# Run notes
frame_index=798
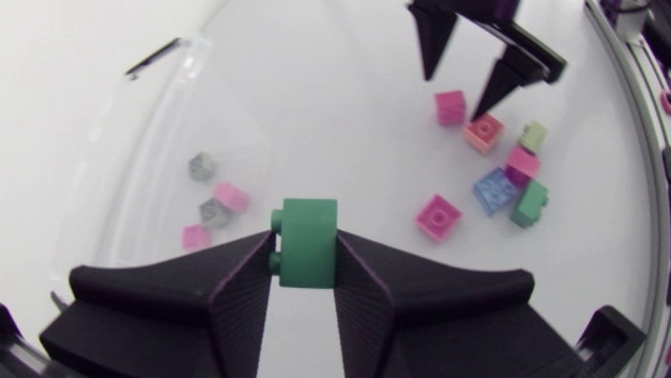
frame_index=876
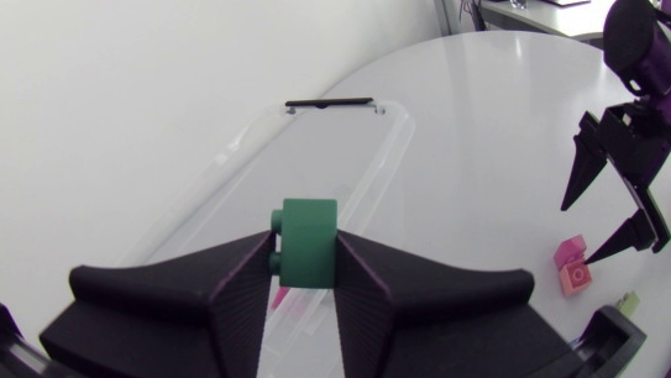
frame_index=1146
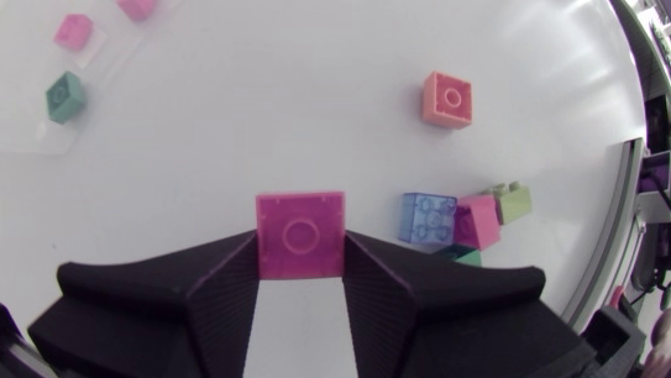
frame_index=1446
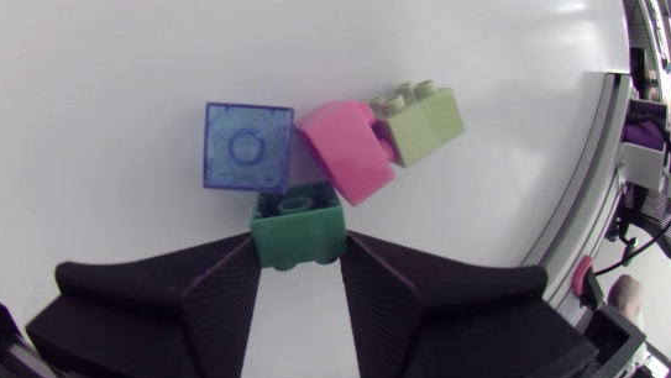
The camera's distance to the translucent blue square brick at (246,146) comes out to 9.3 cm.
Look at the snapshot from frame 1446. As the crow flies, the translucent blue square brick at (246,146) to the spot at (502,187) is 15.5 cm.
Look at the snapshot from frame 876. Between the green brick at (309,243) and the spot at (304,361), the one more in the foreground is the green brick at (309,243).
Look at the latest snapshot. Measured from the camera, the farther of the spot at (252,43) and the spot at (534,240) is the spot at (534,240).
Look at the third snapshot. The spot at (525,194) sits 16.5 cm from the camera.
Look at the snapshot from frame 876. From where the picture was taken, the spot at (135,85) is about 37.4 cm away.
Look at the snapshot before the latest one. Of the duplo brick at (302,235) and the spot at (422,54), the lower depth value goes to the duplo brick at (302,235).
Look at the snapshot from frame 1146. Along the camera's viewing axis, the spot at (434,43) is 19.5 cm out.
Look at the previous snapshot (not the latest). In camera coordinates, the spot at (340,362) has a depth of 17.4 cm.
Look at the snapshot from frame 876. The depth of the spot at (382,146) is 19.9 cm.
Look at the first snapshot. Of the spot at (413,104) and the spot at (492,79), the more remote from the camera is the spot at (413,104).
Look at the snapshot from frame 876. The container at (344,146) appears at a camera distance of 52.0 cm.
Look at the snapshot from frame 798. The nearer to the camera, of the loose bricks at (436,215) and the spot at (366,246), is the spot at (366,246).
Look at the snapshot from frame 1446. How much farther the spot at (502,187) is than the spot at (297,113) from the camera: 4.7 cm.
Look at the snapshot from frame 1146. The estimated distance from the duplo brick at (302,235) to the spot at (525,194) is 16.1 cm.
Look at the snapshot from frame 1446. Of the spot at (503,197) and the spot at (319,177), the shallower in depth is the spot at (319,177).
